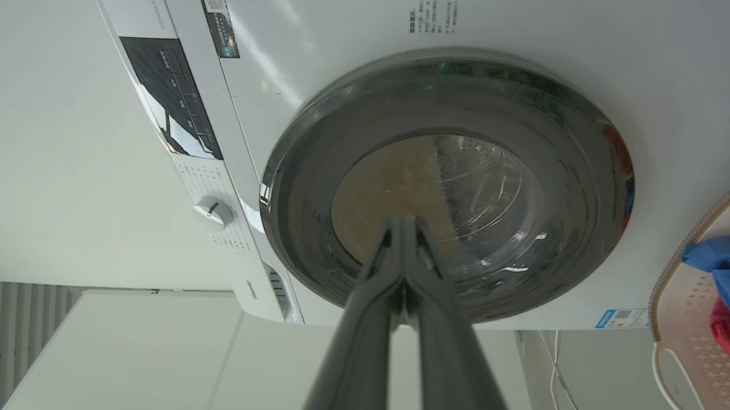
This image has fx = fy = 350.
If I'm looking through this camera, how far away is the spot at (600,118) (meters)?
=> 0.337
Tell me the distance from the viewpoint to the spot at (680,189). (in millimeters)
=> 433
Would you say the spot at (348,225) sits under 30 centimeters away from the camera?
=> No
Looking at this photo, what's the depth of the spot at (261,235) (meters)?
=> 0.574
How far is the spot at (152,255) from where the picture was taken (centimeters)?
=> 157.1
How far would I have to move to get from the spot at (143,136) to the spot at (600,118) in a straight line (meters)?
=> 1.276
